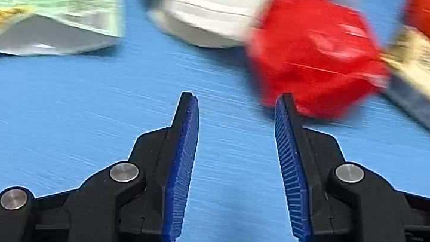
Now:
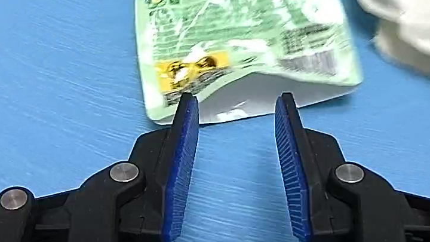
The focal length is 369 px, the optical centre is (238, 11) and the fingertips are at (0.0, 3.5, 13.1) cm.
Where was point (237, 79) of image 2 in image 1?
[29, 21]
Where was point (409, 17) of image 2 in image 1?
out of view
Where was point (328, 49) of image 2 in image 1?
[105, 11]
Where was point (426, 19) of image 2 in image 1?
out of view
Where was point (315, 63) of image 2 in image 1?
[90, 19]
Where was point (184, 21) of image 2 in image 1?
out of view
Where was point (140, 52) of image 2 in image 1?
out of view
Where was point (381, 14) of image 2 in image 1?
out of view
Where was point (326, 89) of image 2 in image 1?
[92, 37]
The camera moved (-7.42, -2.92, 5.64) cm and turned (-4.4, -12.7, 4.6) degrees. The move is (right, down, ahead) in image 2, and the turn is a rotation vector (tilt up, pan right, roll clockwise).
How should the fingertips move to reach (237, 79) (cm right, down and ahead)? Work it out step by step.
Match in image 1: (29, 21)
Lens distortion: too large to triangulate
Estimated depth ≈ 14.9 cm
Right of the camera = (x - centre x) * depth / focal length = (237 - 238) * 14.9 / 369 = 0.0 cm
Down from the camera = (y - centre y) * depth / focal length = (79 - 11) * 14.9 / 369 = 2.7 cm
From the fingertips = (right, down, depth) - fingertips = (0.0, 2.7, 14.9) - (0.0, 3.5, 13.1) = (0.0, -0.8, 1.8) cm
Between the fingers? no
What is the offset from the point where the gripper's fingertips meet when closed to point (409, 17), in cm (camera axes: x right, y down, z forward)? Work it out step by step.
Match in image 1: out of view, so can't triangulate
Estimated depth ≈ 16.9 cm
Right of the camera ≈ 8.5 cm
Down from the camera ≈ 0.3 cm
From the fingertips = (right, down, depth) - fingertips = (8.5, 0.3, 16.9) - (0.0, 3.5, 13.1) = (8.5, -3.2, 3.8) cm
Between the fingers? no
